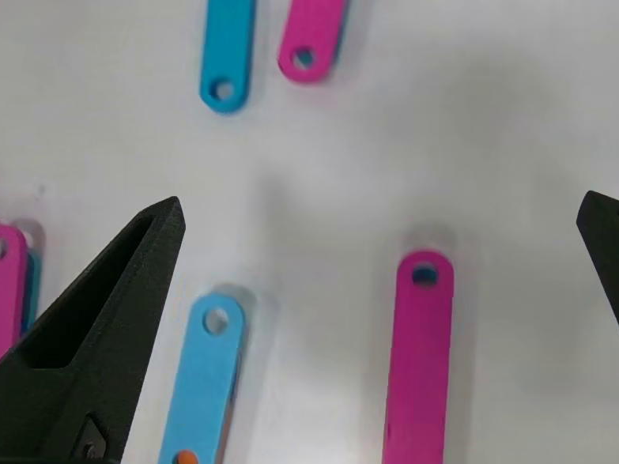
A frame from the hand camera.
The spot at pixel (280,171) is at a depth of 20 centimetres.
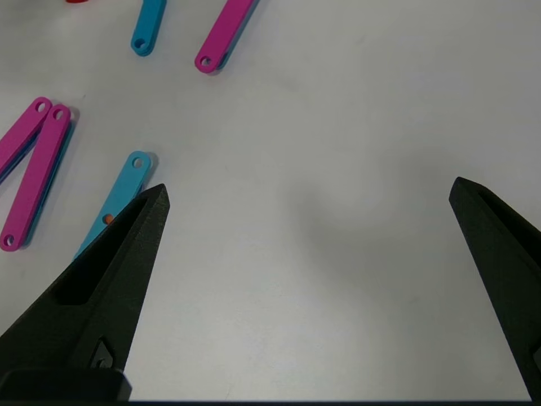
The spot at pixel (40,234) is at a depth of 31 centimetres.
